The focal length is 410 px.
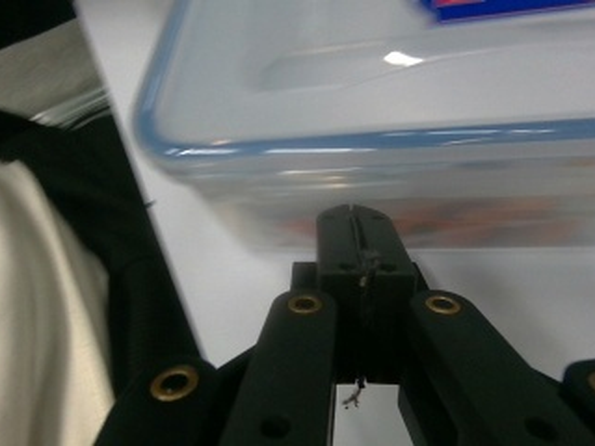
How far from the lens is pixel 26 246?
0.20 metres

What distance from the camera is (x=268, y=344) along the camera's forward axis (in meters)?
0.06

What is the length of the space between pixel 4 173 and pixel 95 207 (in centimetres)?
5.3

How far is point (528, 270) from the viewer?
5.04 inches

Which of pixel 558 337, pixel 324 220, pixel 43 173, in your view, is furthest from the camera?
pixel 43 173

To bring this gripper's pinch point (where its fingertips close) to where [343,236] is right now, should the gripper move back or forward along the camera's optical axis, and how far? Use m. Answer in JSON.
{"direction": "back", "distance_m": 0.022}

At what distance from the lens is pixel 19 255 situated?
0.622 feet

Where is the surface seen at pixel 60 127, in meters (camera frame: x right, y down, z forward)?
(-0.181, -0.073, 0.313)

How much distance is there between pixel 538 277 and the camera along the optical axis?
0.421ft

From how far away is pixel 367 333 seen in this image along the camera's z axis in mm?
79

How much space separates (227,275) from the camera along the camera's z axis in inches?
6.29

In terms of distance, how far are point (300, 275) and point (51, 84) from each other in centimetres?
152.3

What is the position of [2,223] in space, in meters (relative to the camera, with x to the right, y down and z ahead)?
(-0.139, 0.000, 0.194)

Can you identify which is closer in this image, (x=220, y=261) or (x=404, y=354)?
(x=404, y=354)

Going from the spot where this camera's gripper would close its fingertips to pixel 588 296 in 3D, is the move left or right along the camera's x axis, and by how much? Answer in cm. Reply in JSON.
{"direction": "right", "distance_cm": 8.4}

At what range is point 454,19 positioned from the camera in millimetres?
204

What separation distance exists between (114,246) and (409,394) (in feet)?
0.67

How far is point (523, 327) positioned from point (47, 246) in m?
0.22

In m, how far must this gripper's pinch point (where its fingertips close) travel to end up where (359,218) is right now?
0.02

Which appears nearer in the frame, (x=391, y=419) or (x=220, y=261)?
(x=391, y=419)

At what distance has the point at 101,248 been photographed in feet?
0.77

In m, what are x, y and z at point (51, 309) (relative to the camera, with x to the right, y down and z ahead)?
(-0.113, 0.040, 0.188)

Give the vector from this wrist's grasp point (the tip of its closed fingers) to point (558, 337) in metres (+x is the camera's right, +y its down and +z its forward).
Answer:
(0.071, 0.030, 0.014)

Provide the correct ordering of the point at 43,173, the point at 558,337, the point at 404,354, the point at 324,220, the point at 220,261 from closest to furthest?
the point at 404,354, the point at 324,220, the point at 558,337, the point at 220,261, the point at 43,173

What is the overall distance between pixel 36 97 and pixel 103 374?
1413 millimetres

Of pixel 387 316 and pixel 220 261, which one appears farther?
pixel 220 261
